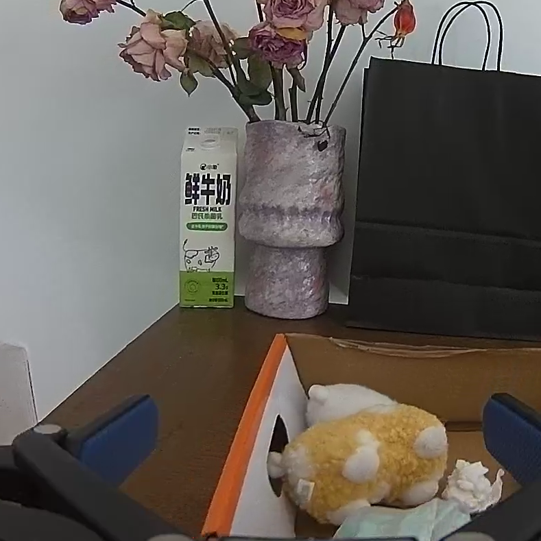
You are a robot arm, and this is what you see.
[request] Edge to edge, how wide is the milk carton at pixel column 209, row 154? Tell me briefly.
[reply] 0.068 m
[request] What's the distance to the milk carton at pixel column 209, row 154 from the camera position? Tell me briefly.
[reply] Somewhere near 0.615 m.
[request] Which is farther from the spot the photo was taken from, the yellow-and-white plush toy at pixel column 369, row 448 or the black paper bag at pixel column 464, row 154? Answer in a sentence.
[reply] The farther one is the black paper bag.
[request] Next: overall length of the milk carton at pixel column 209, row 154. Answer in a sentence.
[reply] I'd put the milk carton at pixel column 209, row 154 at 0.231 m.
